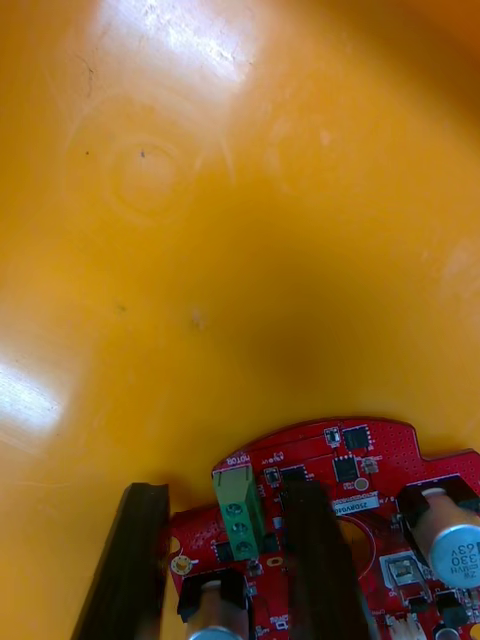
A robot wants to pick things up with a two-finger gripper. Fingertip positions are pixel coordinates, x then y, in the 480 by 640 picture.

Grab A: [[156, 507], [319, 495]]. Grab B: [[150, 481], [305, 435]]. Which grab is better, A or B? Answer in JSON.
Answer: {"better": "A", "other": "slips"}

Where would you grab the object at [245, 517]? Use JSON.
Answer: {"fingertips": [[174, 513], [302, 499]]}

